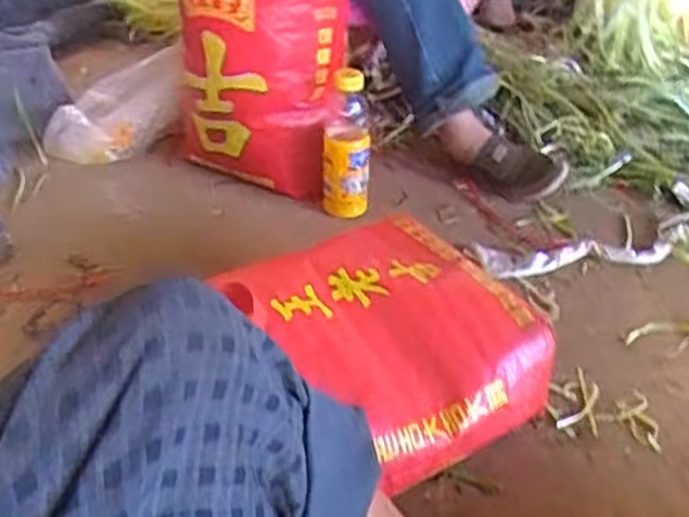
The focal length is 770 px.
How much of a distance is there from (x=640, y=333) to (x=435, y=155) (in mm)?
476

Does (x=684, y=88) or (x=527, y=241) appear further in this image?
(x=684, y=88)

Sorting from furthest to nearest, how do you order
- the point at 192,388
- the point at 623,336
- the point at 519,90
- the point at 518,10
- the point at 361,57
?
the point at 518,10 → the point at 361,57 → the point at 519,90 → the point at 623,336 → the point at 192,388

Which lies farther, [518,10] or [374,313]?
[518,10]

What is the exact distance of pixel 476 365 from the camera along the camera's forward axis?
29.56 inches

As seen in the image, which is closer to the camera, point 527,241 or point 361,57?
point 527,241

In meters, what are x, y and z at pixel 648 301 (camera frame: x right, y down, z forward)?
(0.407, 0.057, 1.021)

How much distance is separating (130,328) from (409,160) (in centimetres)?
100.5

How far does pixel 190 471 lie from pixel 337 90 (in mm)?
821

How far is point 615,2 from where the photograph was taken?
1.456 m

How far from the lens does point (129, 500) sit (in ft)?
1.162

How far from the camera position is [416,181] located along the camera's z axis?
4.299 feet

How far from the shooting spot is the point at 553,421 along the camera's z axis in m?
0.846

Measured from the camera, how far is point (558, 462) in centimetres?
81.3

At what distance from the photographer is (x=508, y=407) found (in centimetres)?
75.6

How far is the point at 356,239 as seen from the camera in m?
0.882

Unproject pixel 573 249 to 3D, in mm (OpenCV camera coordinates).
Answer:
(333, -13, 1110)

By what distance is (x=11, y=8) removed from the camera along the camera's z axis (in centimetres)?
160.3

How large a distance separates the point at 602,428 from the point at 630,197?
52.9 centimetres

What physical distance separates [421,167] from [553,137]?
0.228 meters

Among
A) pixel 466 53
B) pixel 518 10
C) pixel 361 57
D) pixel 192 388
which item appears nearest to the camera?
pixel 192 388

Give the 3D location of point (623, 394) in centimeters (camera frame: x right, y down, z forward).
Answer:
(32.3, 15.7, 88.2)

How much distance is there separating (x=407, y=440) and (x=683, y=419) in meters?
0.359
